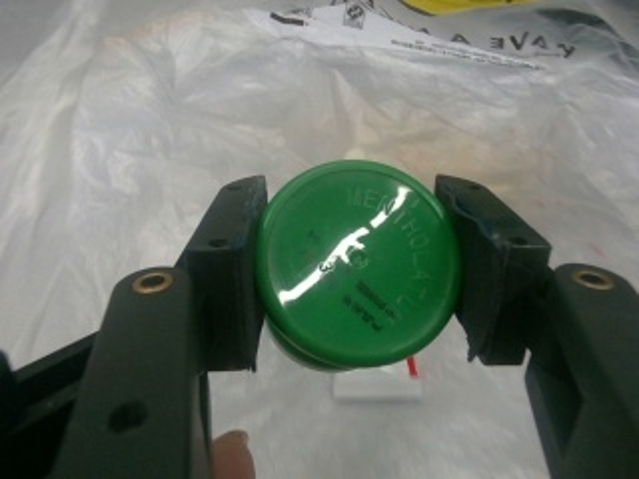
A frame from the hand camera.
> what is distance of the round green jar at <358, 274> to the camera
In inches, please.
I'd say 3.0 in.
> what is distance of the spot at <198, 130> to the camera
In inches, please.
I'd say 10.2 in.
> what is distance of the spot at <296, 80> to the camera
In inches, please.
I'd say 11.7 in.
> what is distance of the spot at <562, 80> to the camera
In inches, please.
I'd say 11.2 in.
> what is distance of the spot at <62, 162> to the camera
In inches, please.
I'd say 10.2 in.
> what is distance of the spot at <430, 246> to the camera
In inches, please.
I'd say 3.0 in.
